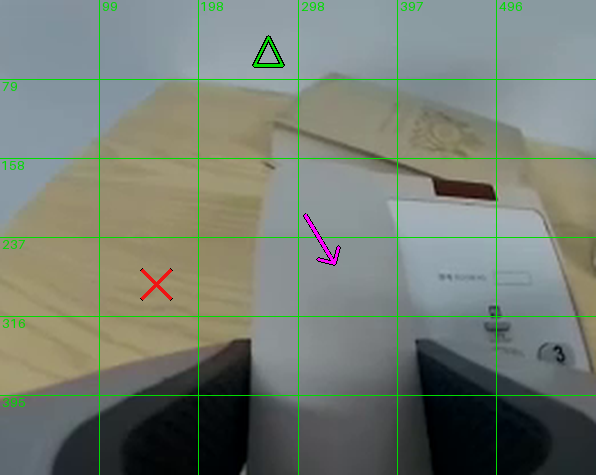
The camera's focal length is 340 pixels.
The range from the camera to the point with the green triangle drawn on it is 38.6 cm.
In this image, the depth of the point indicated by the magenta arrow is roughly 11.6 cm.
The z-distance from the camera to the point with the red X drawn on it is 21.5 cm.
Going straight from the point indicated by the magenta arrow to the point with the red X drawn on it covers 14.4 cm.
